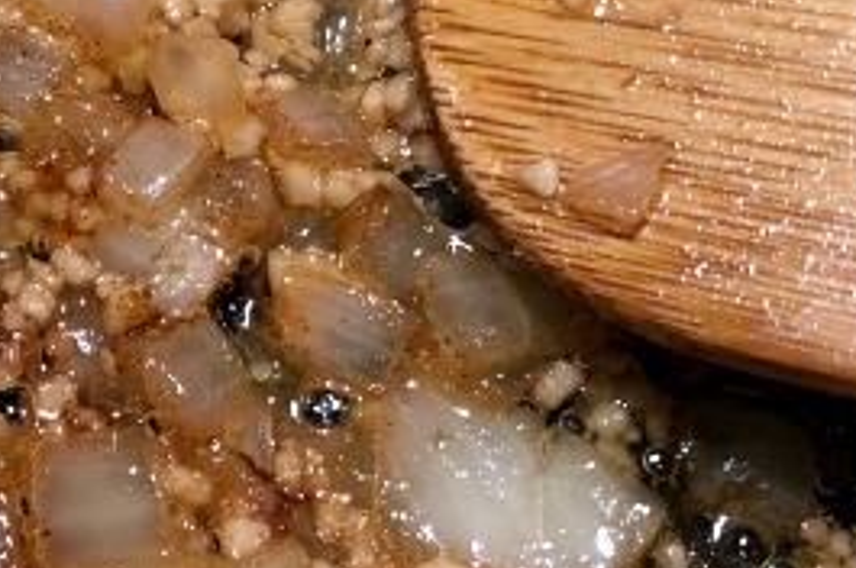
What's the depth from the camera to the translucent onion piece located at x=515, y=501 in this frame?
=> Approx. 216 mm.
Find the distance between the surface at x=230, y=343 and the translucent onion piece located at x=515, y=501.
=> Approx. 24 mm.
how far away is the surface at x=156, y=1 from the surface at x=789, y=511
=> Approx. 61 mm.
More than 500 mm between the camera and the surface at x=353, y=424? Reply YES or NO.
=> NO.
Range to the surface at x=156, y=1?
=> Approx. 225 mm.
